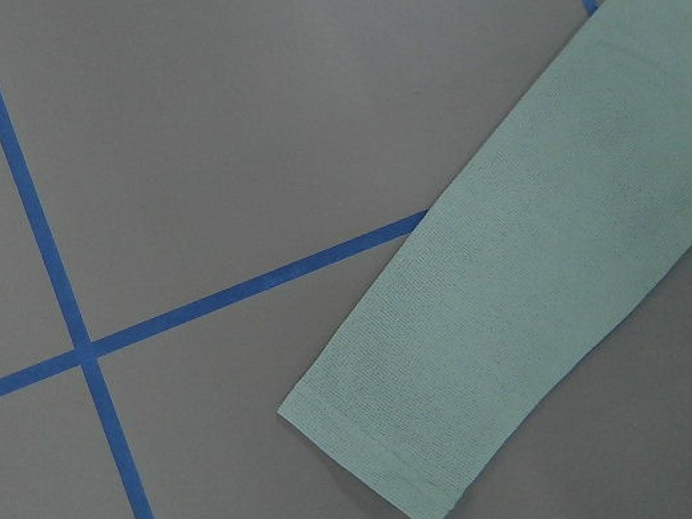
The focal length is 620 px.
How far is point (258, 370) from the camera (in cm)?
37.9
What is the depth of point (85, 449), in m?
0.364
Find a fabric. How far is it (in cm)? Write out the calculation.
Position in the image: (575, 208)
Opposite edges: (483, 146), (650, 288)
Apparent size = sqrt((650 - 483)^2 + (288 - 146)^2) = 219 px
True size ≈ 14.3 cm
Depth = focal length * true size / apparent size = 620 * 14.3 / 219 = 40.5 cm
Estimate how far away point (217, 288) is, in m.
0.383
